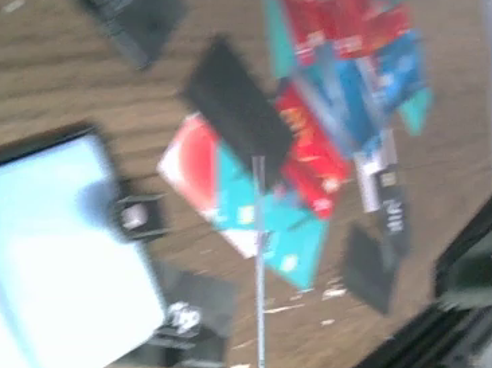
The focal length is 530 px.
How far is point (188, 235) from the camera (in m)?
0.29
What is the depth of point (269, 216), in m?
0.34
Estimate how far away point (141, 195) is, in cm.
24.0
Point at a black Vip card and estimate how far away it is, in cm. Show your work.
Position in the image: (192, 339)
Edge pixels: (176, 366), (202, 275)
Span in pixels = sqrt((202 - 176)**2 + (366 - 275)**2) = 95 px
Real span ~ 5.1 cm
Distance = focal length * real span / span in pixels = 530 * 5.1 / 95 = 28.5 cm
